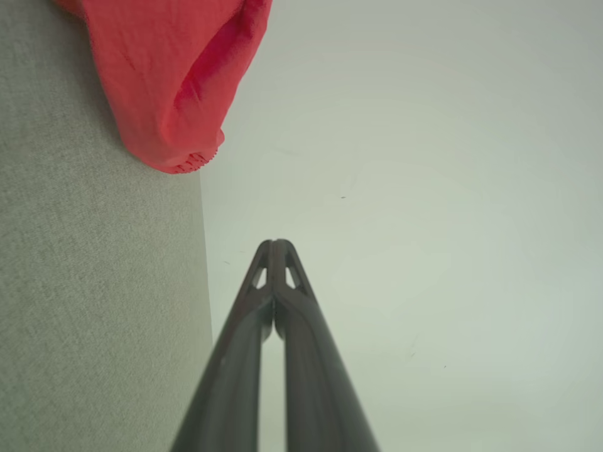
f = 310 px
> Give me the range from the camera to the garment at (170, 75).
roughly 12.7 cm
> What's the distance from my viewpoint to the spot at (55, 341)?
roughly 14.1 cm
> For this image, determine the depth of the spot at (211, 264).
roughly 66.7 cm
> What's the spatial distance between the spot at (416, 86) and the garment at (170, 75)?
roughly 48.0 cm
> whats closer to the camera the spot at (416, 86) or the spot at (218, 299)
the spot at (416, 86)
